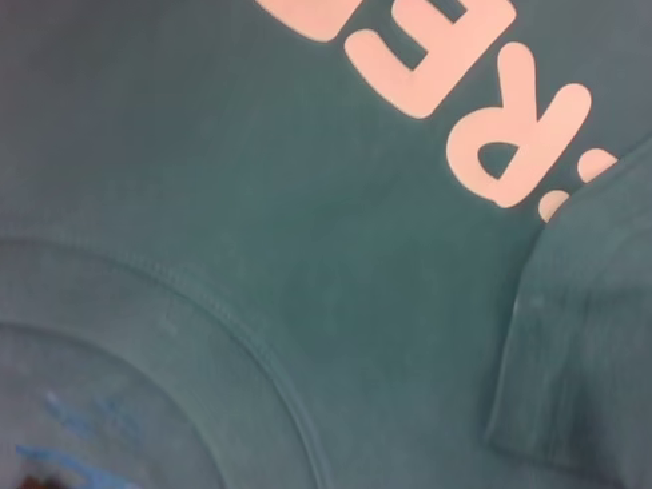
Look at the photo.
Question: Guess how far the spot at (202, 70) is from the lens.
Answer: 9.7 inches

Question: distance camera the spot at (104, 173)
Answer: 9.4 inches

Question: What's the length of the vector from the spot at (104, 173) to the spot at (279, 254)?
Answer: 2.2 inches

Question: From the camera, how far is the spot at (279, 254)?
Answer: 9.3 inches

Question: So how far is the spot at (87, 241) from the spot at (409, 140)?
Answer: 3.9 inches

Question: how far away is the spot at (409, 140) from the camera in this shot
Answer: 9.8 inches

